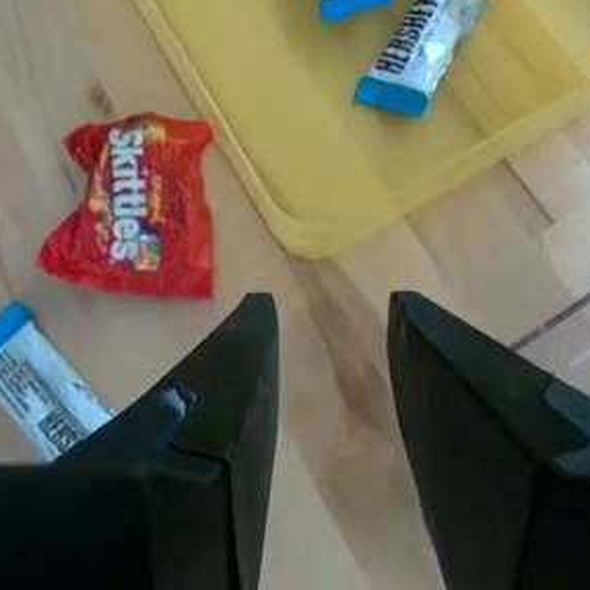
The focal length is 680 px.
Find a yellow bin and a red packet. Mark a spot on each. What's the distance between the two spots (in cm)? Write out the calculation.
Yellow bin: pixel (341, 166), depth ≈ 30.0 cm
Red packet: pixel (130, 242), depth ≈ 27.2 cm
Offset in the image plane ≈ 9.3 cm
Depth offset = 30.0 - 27.2 = 2.8 cm
Distance = sqrt(offset in the image plane^2 + depth offset^2) = sqrt(9.3^2 + 2.8^2) = 9.7 cm
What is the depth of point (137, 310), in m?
0.276
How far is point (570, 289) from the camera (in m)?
0.281
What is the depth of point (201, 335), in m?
0.273
